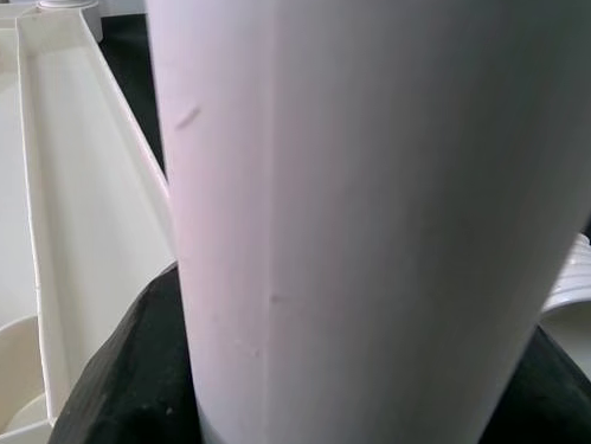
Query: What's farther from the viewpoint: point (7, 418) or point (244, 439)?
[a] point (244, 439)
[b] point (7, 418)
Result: b
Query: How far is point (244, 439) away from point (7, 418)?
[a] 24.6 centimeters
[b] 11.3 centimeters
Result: b
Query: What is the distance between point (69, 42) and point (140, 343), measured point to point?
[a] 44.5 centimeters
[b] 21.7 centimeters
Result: a
